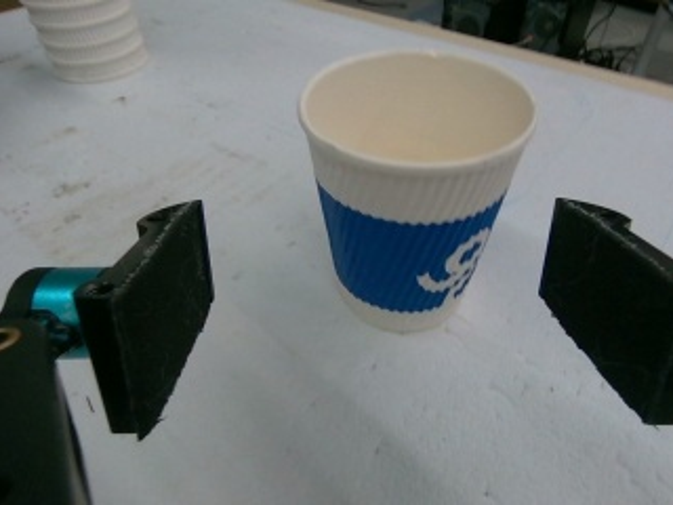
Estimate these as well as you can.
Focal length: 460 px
Let me know the depth of the spot at pixel (486, 264). In cm, please. Round it. Format: JSON
Answer:
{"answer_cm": 22}
How far is the spot at pixel (219, 133) from me, looking through this camera (cm)? Round it. Format: JSON
Answer:
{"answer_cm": 31}
Guess how far the spot at pixel (232, 249) is from the lens. In cm, please. Round it. Format: JSON
Answer:
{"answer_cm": 23}
Can you tell how far the spot at pixel (83, 62) is from the camera (cm)? Round it. Format: JSON
Answer:
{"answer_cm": 37}
what depth is the spot at pixel (385, 297) at
In cm, please. Round it. Format: JSON
Answer:
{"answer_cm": 18}
Which one's further back, the spot at pixel (83, 200) or the spot at pixel (343, 419)? Format: JSON
Answer:
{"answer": "spot at pixel (83, 200)"}
